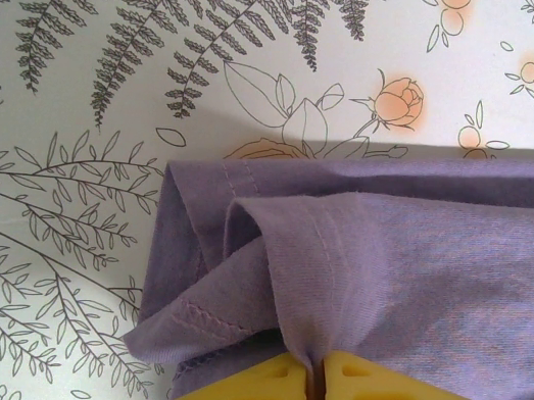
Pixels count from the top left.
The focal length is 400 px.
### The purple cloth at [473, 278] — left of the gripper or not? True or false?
False

